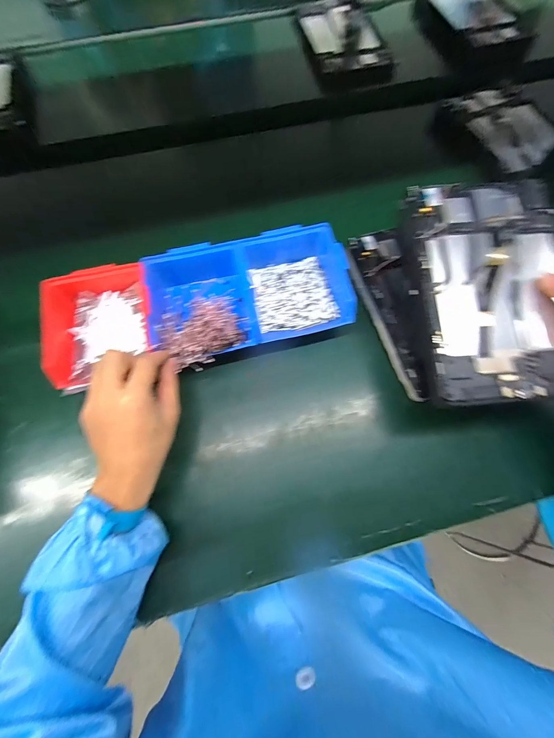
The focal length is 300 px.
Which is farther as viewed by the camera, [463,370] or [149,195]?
[149,195]

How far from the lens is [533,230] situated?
0.317 meters

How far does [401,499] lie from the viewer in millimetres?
374

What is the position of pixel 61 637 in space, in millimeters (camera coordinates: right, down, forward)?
(-178, 222, 249)

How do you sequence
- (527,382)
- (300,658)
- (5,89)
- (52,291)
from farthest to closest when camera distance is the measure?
1. (5,89)
2. (52,291)
3. (300,658)
4. (527,382)

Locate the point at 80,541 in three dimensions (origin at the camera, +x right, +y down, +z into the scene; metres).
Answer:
(-0.173, 0.152, 0.265)

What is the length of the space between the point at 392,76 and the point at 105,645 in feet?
3.281

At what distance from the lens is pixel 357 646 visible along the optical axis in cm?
32.5

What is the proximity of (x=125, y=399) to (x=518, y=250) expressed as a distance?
419 mm

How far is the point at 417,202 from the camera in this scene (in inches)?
13.40

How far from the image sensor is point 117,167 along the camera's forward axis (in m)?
0.705

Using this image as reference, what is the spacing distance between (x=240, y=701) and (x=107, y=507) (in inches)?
8.74

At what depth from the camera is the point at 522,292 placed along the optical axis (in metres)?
0.311

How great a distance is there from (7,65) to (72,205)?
0.798 feet

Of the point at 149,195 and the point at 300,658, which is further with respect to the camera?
the point at 149,195

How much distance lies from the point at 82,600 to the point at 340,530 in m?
0.273

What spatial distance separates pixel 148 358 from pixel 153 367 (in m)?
0.014

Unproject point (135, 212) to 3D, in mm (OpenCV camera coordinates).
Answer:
(-358, -397, 760)

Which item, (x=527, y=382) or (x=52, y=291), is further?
(x=52, y=291)

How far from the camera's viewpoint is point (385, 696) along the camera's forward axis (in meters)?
0.276

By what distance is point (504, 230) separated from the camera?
0.318 metres

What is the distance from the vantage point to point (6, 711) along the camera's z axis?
0.751ft

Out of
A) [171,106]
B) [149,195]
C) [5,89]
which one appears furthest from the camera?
[171,106]
